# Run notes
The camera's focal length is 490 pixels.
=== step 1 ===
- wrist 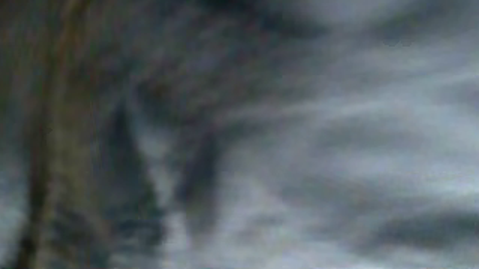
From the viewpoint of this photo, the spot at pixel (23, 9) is 0.071 meters away.
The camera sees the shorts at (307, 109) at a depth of 0.103 meters.
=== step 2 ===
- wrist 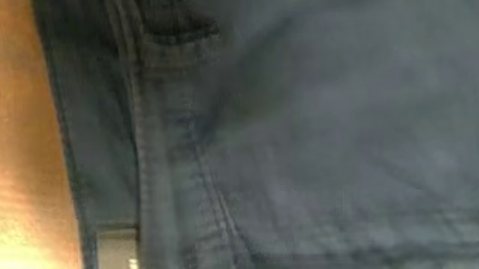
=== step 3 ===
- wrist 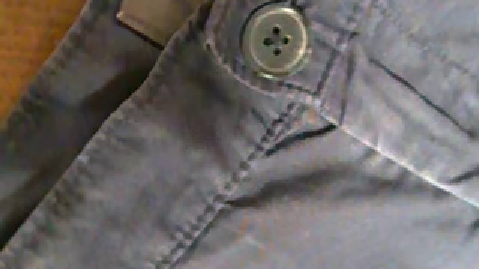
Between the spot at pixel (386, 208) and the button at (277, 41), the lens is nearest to the button at (277, 41).
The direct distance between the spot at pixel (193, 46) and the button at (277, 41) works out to 0.024 meters.
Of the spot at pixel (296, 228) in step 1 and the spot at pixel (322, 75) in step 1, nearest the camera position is the spot at pixel (322, 75) in step 1.
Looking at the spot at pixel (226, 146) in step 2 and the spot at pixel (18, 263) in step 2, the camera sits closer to the spot at pixel (18, 263) in step 2.
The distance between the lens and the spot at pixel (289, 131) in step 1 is 0.105 meters.
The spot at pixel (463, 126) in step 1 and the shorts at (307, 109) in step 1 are 0.045 meters apart.
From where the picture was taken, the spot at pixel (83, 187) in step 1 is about 0.095 meters away.
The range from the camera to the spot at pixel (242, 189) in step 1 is 0.111 meters.
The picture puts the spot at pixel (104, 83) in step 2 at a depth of 0.182 meters.
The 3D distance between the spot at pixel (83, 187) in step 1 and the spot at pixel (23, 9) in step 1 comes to 0.038 meters.
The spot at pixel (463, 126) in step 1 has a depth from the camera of 0.124 meters.
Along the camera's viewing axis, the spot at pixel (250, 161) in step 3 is 0.142 meters out.
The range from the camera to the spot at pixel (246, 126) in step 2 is 0.203 meters.
